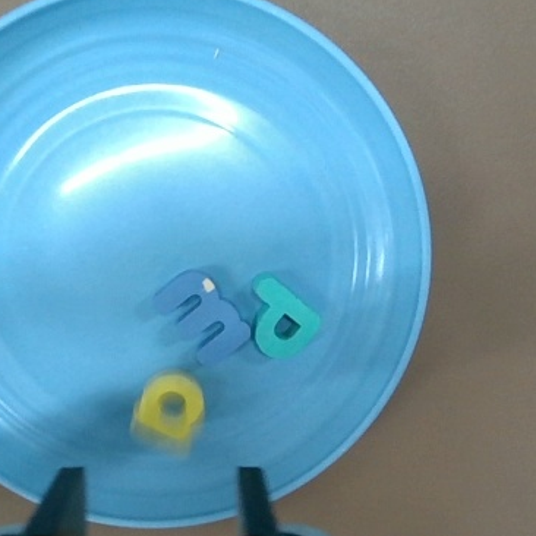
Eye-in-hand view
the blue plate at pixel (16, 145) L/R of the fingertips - left
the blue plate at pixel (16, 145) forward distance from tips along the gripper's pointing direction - 5.4 centimeters
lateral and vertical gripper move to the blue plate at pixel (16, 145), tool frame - left by 5.6 centimeters, up by 10.9 centimeters
